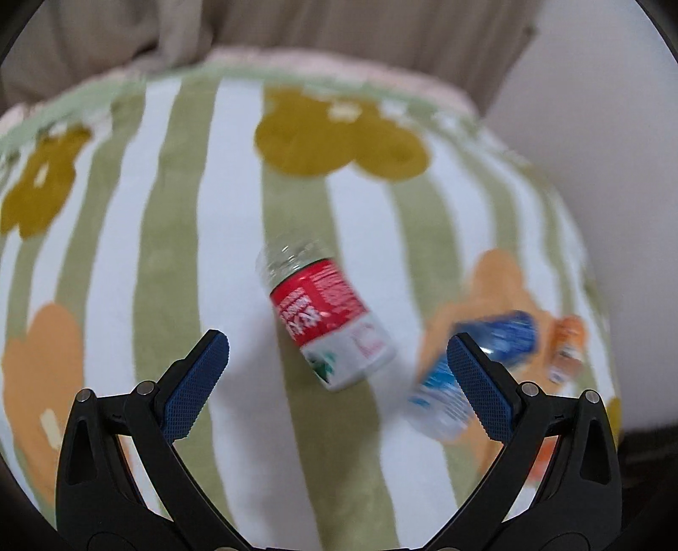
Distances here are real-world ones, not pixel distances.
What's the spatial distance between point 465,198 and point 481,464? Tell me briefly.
They're about 327 mm apart.
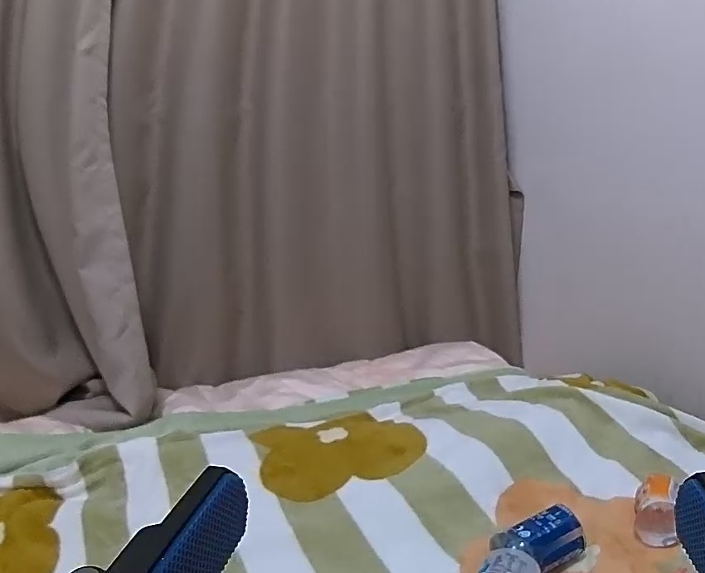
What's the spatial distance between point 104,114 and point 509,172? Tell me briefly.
They're about 986 mm apart.
